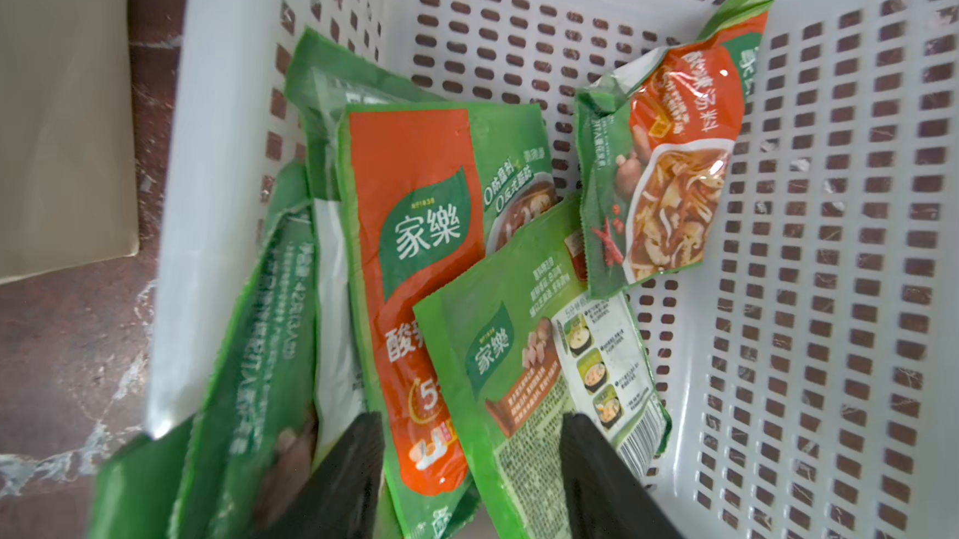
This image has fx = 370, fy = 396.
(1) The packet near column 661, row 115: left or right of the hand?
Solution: Right
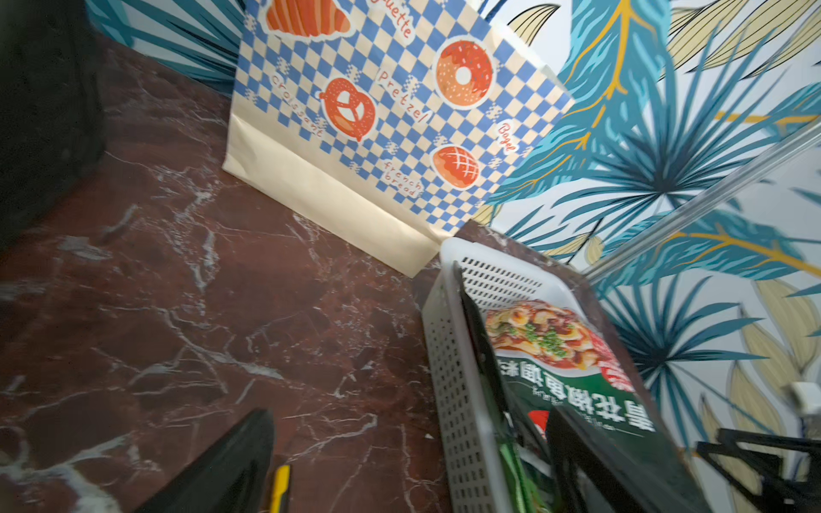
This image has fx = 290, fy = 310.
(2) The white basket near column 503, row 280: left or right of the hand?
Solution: Right
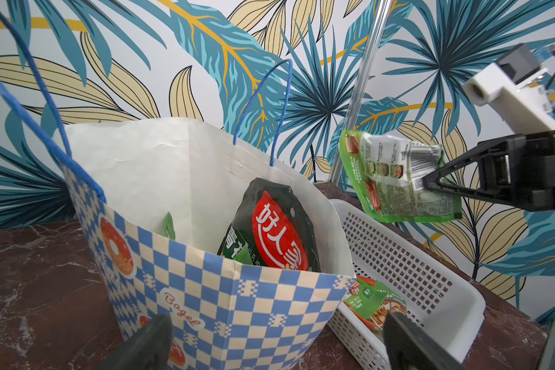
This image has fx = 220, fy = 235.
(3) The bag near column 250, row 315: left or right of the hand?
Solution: Left
